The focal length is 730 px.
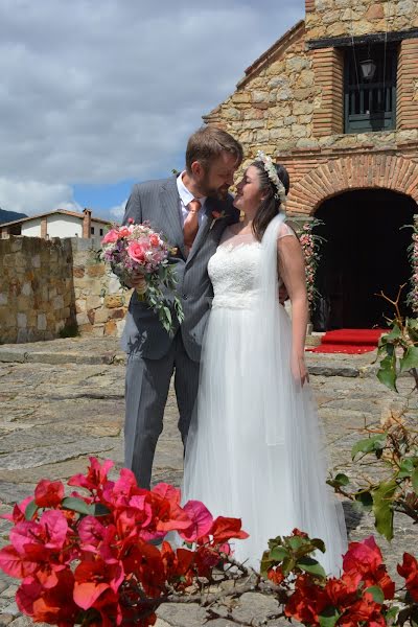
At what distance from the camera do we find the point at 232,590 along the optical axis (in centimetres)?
129

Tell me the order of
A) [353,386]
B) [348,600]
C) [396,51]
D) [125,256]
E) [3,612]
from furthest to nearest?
[396,51], [353,386], [125,256], [3,612], [348,600]

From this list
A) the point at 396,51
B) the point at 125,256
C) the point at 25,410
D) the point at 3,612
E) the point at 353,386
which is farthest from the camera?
the point at 396,51

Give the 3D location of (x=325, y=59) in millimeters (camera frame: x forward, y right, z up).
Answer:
(11961, 1901, 4152)

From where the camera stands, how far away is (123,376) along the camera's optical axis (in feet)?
27.0

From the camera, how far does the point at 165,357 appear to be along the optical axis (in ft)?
10.4

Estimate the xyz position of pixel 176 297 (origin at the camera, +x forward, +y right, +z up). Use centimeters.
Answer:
(309, -14, 7)

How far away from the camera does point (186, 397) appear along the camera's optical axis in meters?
3.26

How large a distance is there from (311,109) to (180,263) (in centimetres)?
973

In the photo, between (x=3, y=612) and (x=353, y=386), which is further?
(x=353, y=386)

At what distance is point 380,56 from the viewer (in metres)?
12.1

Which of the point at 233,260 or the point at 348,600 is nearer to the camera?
the point at 348,600

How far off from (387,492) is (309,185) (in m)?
11.0

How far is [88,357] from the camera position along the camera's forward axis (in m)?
9.48

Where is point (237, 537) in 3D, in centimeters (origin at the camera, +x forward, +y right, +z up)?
(127, 5, -39)

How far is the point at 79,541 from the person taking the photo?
1129mm

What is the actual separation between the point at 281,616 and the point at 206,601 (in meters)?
0.13

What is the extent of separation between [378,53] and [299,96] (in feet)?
4.77

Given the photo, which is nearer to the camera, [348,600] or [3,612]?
[348,600]

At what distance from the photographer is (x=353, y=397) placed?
23.0ft

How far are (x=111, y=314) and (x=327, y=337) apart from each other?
3.60 m

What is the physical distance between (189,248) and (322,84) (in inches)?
379

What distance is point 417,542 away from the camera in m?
3.18
